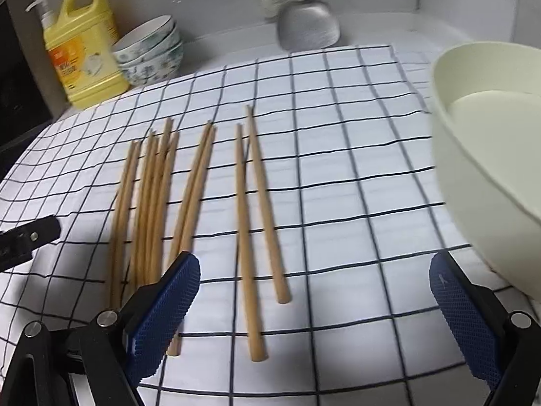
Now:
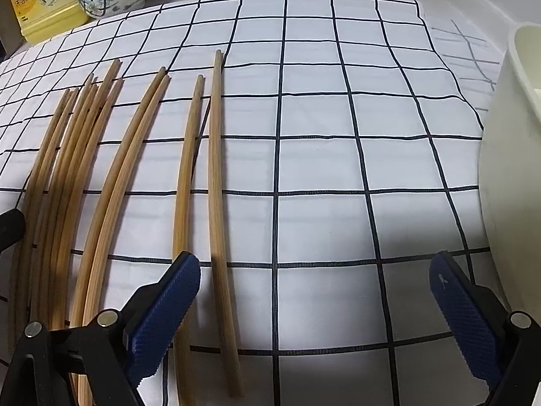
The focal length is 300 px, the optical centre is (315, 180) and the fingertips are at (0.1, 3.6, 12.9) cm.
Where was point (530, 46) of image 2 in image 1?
[460, 63]
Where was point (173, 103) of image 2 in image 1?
[222, 143]
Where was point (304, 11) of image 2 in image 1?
[306, 68]
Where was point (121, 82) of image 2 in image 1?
[178, 133]
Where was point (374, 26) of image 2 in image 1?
[359, 71]
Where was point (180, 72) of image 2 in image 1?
[222, 123]
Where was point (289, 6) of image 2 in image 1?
[294, 65]
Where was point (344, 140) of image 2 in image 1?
[341, 153]
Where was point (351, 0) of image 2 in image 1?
[340, 53]
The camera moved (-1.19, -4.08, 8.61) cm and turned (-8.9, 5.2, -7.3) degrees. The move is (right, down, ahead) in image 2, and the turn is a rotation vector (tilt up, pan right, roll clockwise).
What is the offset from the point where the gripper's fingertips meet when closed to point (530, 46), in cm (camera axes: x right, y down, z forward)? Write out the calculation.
In image 1: (460, 63)
Lens distortion: too large to triangulate
Depth by eye ≈ 15.9 cm
Right of the camera ≈ 15.5 cm
Down from the camera ≈ -9.7 cm
Offset = (right, down, depth) - fingertips = (15.5, -9.7, 15.9) - (0.1, 3.6, 12.9) = (15.4, -13.3, 3.0) cm
Between the fingers? no
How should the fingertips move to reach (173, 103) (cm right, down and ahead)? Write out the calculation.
In image 1: (222, 143)
Lens distortion: too large to triangulate
Depth by eye ≈ 18.9 cm
Right of the camera ≈ -10.0 cm
Down from the camera ≈ -5.4 cm
Offset = (right, down, depth) - fingertips = (-10.0, -5.4, 18.9) - (0.1, 3.6, 12.9) = (-10.1, -9.0, 6.0) cm
Between the fingers? no
